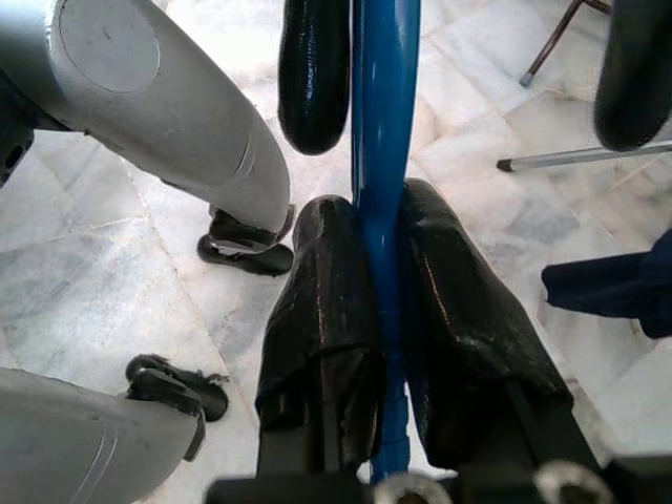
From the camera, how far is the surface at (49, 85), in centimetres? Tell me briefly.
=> The depth of the surface at (49, 85) is 20 centimetres.
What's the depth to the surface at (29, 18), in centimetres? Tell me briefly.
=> Relative to the camera, the surface at (29, 18) sits at a depth of 19 centimetres.
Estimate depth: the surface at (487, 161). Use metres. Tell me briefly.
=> Relative to the camera, the surface at (487, 161) sits at a depth of 0.96 metres.
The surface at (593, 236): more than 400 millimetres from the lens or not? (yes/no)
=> Yes
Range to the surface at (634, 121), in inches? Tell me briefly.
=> The distance from the camera to the surface at (634, 121) is 4 inches.
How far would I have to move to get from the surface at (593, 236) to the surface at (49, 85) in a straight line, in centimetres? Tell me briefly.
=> The straight-line distance between the surface at (593, 236) and the surface at (49, 85) is 101 centimetres.
